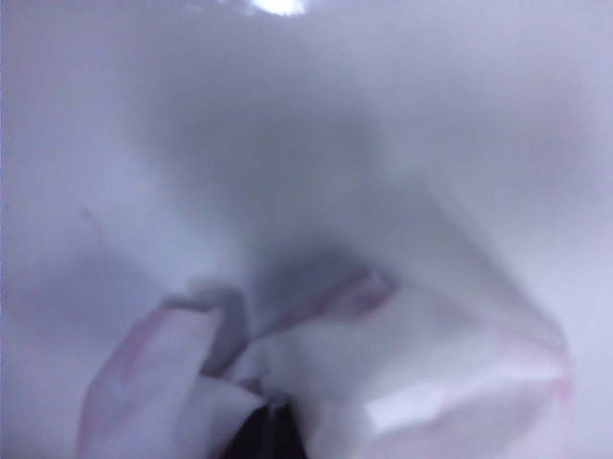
Query: 10 centimetres — is the spot at (x=141, y=61) closer than that to the camera?
Result: yes
Query: Range to the spot at (x=10, y=406), in cm?
Result: 10.4 centimetres
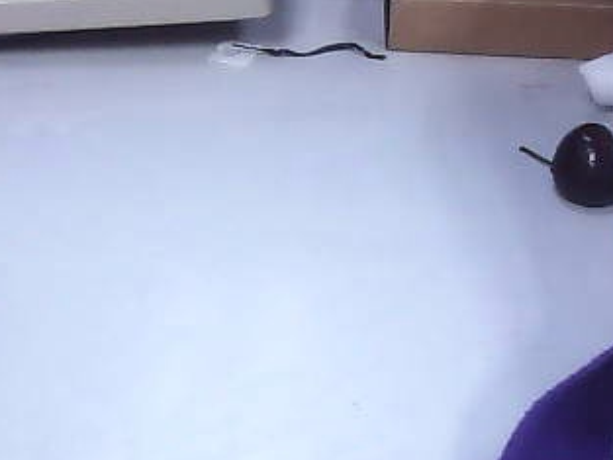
Query: 70 centimetres — is the black knob near (x=586, y=165) closer than that to the camera?
Result: yes
Query: Range to the spot at (x=500, y=276), in cm?
Result: 32.0 centimetres
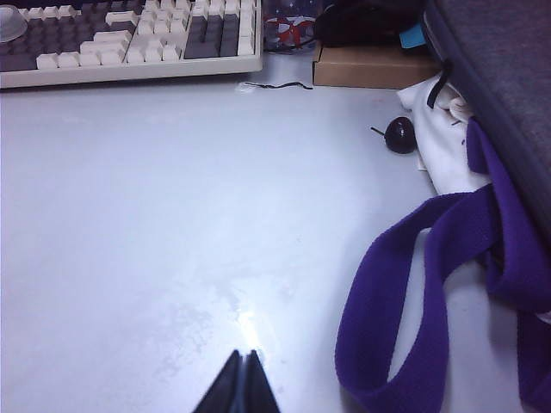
Query: 51 centimetres — is the purple strap near (x=405, y=293) closer than that to the camera?
Result: yes
Query: Range to the spot at (x=116, y=20), in cm?
Result: 46.2 centimetres
